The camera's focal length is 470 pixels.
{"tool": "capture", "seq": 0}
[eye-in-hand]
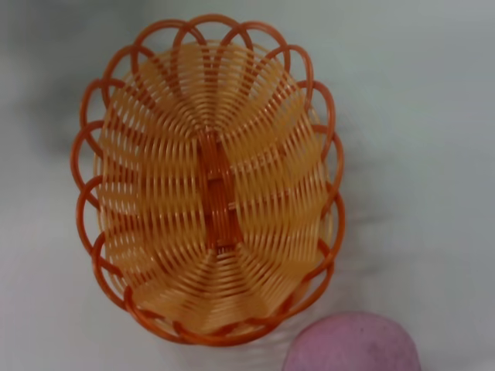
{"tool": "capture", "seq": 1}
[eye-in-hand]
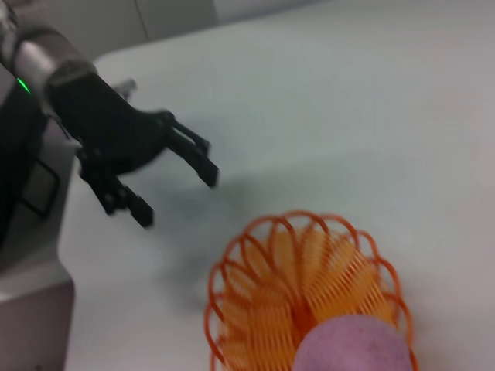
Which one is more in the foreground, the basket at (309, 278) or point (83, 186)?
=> The basket at (309, 278).
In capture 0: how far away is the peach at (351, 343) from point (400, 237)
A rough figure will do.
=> 0.08 metres.
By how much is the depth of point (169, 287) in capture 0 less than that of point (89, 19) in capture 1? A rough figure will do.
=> 0.89 metres.
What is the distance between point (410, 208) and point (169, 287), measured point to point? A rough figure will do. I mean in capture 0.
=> 0.13 metres.
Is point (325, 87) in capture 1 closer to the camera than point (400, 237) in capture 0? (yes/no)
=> No.
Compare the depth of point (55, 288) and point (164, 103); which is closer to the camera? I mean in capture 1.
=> Point (164, 103).
